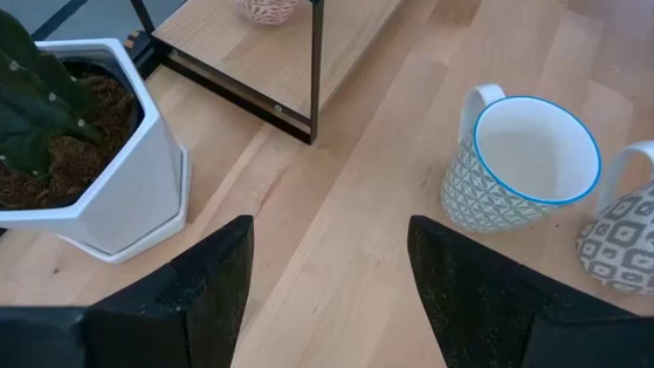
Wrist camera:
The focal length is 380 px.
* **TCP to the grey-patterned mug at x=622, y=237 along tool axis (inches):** 5.7
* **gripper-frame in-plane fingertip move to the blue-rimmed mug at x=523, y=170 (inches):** right 6.9 / down 2.2
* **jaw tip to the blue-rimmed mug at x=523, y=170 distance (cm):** 26.4
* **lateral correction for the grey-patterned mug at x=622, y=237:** right
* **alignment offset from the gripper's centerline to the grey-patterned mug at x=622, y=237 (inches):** right 9.1 / down 3.5
